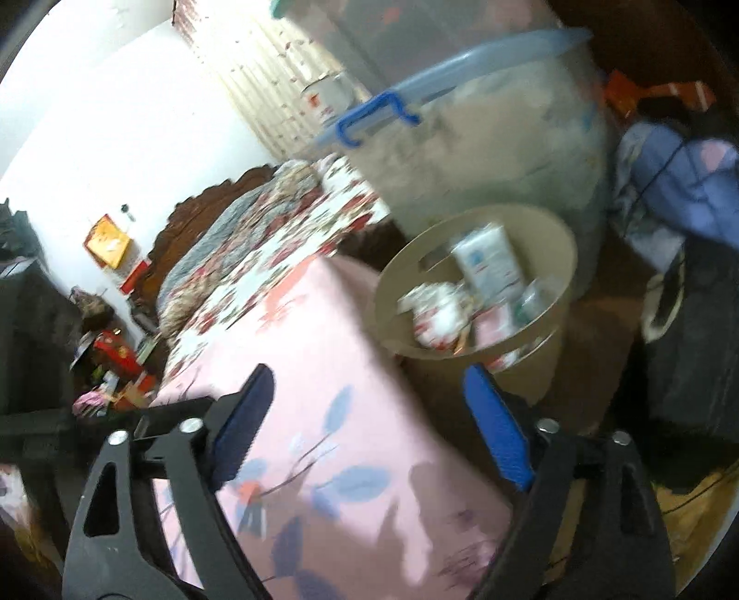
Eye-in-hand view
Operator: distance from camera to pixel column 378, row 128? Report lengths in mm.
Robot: About 371 millimetres.
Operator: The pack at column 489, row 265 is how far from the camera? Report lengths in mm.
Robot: About 312 millimetres.
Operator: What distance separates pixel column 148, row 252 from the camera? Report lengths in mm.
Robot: About 1864 millimetres.
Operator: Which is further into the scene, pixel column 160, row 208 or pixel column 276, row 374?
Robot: Pixel column 160, row 208.
